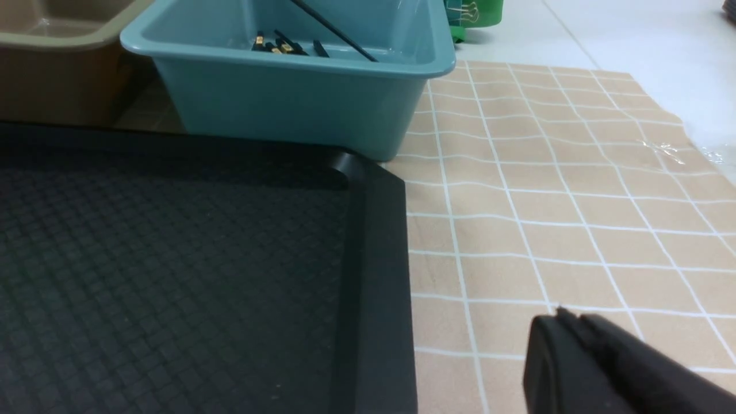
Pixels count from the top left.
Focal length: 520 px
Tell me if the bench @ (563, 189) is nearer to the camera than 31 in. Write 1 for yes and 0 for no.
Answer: 1
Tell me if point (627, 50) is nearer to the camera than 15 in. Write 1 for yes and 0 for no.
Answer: 0
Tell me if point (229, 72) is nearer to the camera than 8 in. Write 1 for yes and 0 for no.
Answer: 0
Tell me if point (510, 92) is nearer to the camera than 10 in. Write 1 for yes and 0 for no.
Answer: 0
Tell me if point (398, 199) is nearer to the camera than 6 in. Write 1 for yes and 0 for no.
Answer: 0
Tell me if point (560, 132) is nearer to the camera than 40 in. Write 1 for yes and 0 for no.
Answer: 1
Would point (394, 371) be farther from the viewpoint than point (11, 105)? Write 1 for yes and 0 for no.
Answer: 0
